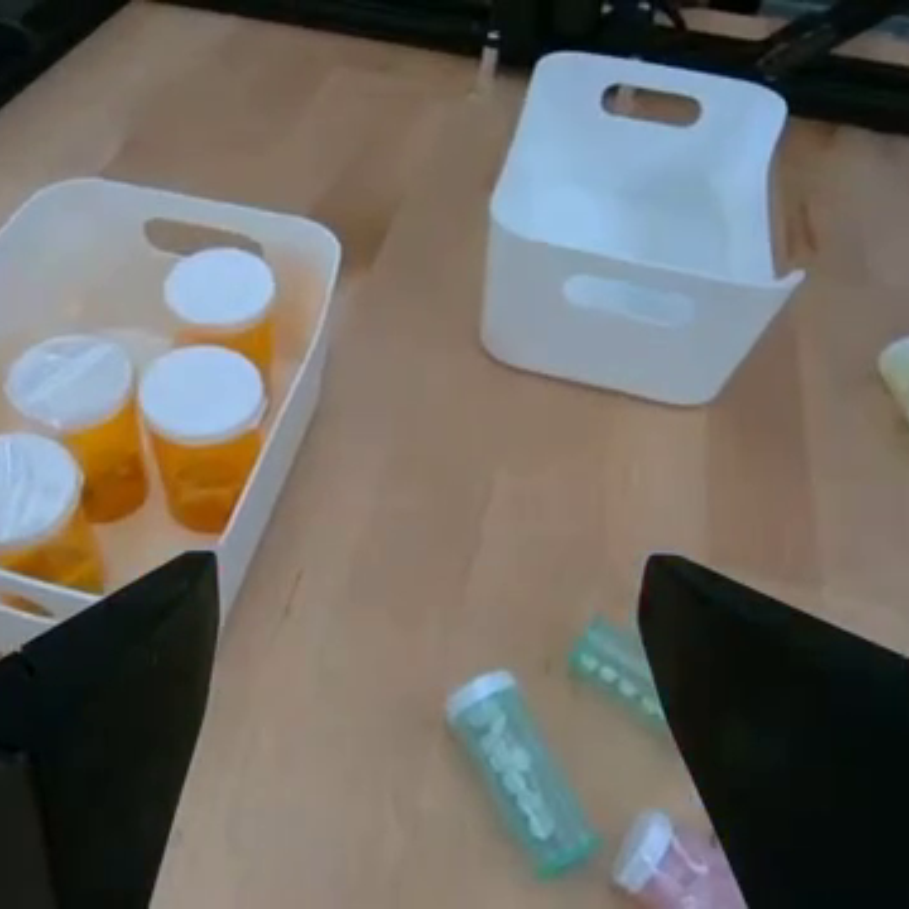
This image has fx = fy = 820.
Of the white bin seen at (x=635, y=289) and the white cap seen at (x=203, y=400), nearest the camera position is the white cap.
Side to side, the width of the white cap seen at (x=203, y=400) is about 1.7 inches.
